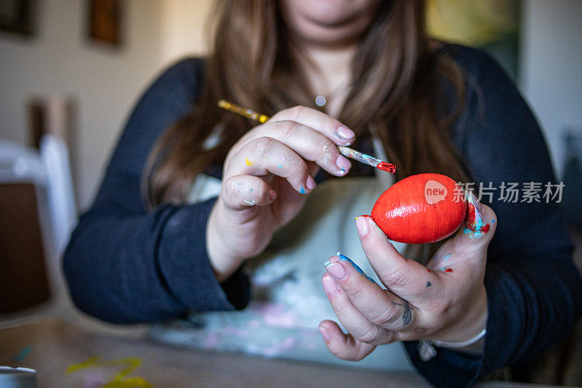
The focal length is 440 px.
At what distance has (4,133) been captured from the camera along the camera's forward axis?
4.46ft

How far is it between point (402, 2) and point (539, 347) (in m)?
0.35

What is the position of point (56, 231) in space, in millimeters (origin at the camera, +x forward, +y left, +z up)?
(1363, 726, -117)

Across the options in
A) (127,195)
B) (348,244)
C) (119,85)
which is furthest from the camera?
(119,85)

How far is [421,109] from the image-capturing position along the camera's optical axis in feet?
1.27

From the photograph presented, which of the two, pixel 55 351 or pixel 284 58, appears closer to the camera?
pixel 55 351

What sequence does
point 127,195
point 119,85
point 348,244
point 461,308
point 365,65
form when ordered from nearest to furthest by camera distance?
point 461,308, point 348,244, point 365,65, point 127,195, point 119,85

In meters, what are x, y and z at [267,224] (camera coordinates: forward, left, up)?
(0.35, 0.02, -0.02)

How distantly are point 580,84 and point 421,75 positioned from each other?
5.4 inches

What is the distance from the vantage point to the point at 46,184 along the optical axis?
51.9 inches

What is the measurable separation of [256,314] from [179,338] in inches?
3.5

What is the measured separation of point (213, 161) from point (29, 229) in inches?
26.0

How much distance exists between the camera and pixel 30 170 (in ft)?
3.96

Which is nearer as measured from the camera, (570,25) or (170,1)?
(570,25)

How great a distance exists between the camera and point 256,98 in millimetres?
499

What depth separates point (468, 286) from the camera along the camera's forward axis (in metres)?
0.26

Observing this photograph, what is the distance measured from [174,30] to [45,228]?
127cm

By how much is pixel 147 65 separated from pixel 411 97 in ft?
6.28

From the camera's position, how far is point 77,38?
165 centimetres

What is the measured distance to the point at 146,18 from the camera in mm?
2072

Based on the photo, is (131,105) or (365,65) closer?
(365,65)

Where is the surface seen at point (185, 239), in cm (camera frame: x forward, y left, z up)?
(40, 10, -4)

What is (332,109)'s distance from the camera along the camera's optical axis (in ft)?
1.51
